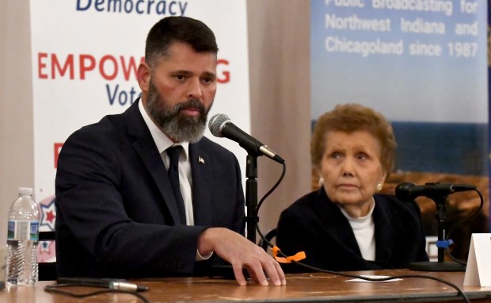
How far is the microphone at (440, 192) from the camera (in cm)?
646.9
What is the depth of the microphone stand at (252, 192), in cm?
536.3
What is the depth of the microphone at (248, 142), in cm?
545.3
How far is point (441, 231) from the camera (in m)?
6.46
